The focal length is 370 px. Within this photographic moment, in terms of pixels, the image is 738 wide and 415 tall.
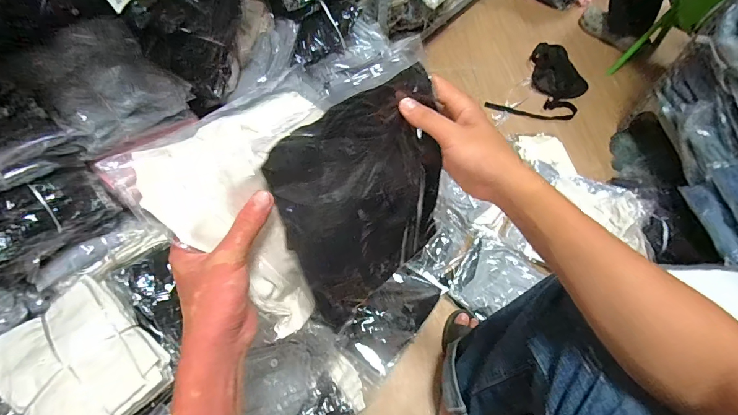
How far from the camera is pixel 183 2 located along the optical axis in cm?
76.4

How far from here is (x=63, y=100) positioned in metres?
0.650

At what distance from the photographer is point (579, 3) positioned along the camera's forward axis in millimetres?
1473

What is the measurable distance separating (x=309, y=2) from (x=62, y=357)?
0.885m

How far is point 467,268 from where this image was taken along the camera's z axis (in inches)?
35.17

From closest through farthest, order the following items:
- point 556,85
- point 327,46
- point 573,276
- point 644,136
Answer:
point 573,276, point 327,46, point 644,136, point 556,85

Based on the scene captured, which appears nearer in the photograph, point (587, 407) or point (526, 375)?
point (587, 407)

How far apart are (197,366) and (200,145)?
179 mm

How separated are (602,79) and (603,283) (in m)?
1.256

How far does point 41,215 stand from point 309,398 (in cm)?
56.2

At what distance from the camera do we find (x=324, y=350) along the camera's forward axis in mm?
644

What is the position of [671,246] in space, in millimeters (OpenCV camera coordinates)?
(716, 92, 873)

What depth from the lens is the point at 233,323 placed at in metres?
0.293

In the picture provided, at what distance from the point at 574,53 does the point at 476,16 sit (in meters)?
0.389

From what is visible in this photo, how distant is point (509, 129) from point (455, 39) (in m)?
0.466

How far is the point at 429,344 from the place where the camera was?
0.821 metres

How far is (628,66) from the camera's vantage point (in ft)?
4.528

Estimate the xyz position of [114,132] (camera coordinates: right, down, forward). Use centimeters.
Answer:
(-47.7, -14.0, 69.2)

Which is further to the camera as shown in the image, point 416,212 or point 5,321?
point 5,321

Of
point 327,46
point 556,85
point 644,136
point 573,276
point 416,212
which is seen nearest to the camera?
point 573,276

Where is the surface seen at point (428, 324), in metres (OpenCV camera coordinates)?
(0.137, 0.268, 0.843)

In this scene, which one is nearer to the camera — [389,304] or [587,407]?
[587,407]

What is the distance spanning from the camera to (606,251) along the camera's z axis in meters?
0.326
